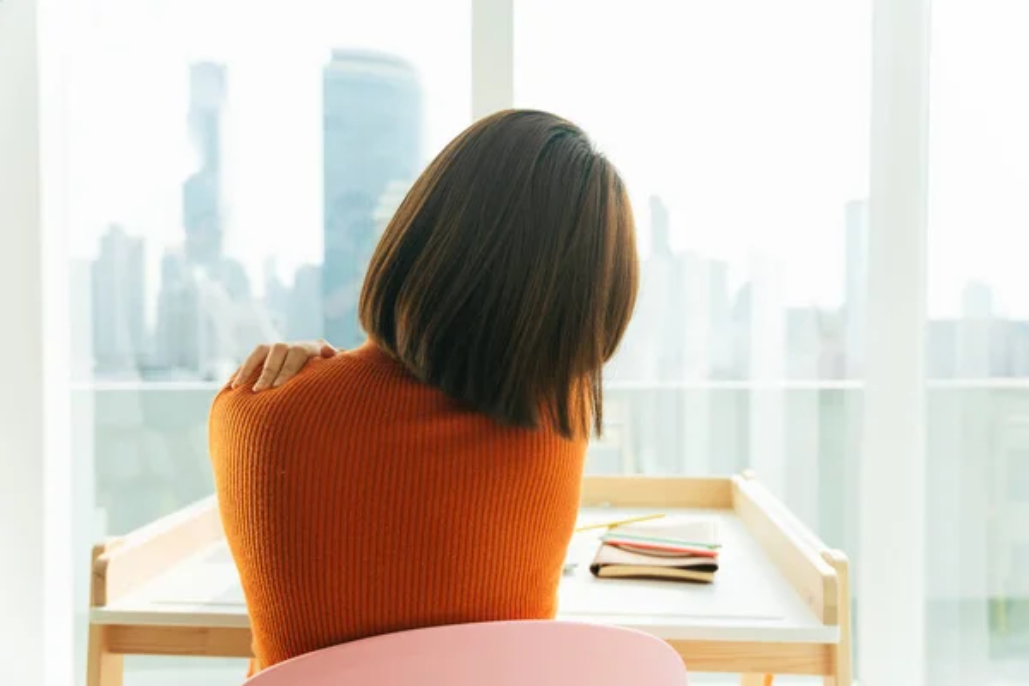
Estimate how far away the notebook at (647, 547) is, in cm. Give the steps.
Opposite edges: (598, 546), (719, 552)
Physical size across the line of sight ≈ 15.9 cm
Size in pixels = √((719 − 598)² + (552 − 546)²) = 121 px
Focal length ≈ 950 px
Distance from the camera = focal length × physical size ÷ size in pixels = 950 × 15.9 ÷ 121 = 124.8 cm
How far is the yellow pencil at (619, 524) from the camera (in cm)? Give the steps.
Opposite edges: (575, 529), (665, 516)
Physical size across the line of sight ≈ 14.5 cm
Size in pixels = √((665 − 575)² + (529 − 516)²) = 91 px
Distance from the camera = focal length × physical size ÷ size in pixels = 950 × 14.5 ÷ 91 = 151.4 cm
